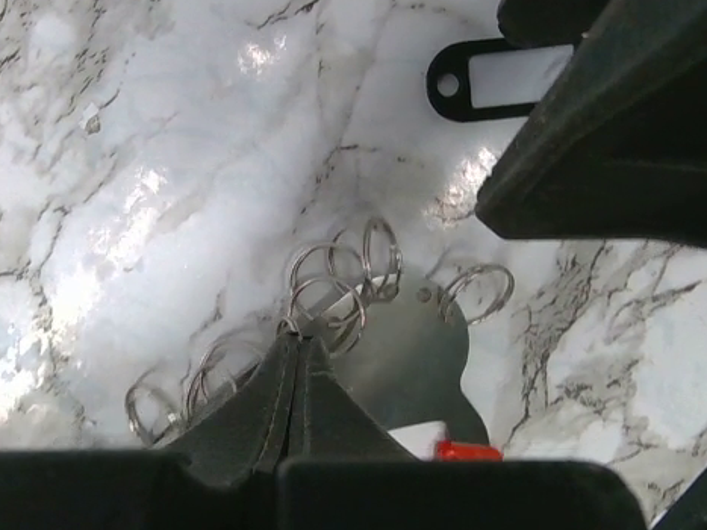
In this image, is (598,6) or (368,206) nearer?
(598,6)

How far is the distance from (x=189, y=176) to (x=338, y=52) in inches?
2.06

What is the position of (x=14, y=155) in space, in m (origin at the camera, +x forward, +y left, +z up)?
(0.152, 0.089, 0.029)

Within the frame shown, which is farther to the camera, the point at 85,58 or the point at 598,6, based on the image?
the point at 85,58

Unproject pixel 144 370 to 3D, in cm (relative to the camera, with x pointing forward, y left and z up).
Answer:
(16.5, 5.9, -3.0)

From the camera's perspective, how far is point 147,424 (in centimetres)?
16.7

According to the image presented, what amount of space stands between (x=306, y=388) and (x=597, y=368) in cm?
11.7

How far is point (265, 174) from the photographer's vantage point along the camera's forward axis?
0.163 metres

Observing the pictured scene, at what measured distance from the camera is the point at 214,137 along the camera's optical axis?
0.159 meters

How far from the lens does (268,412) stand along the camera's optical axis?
0.310ft

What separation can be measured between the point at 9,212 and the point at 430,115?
4.62 inches

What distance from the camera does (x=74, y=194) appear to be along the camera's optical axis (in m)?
0.155

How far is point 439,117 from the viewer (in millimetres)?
168

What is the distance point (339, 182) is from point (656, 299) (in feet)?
0.345

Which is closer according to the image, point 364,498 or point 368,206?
point 364,498

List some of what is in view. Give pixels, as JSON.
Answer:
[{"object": "keyring", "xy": [491, 71]}]

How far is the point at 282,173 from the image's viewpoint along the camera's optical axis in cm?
16.3

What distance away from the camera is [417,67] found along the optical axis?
0.541 feet
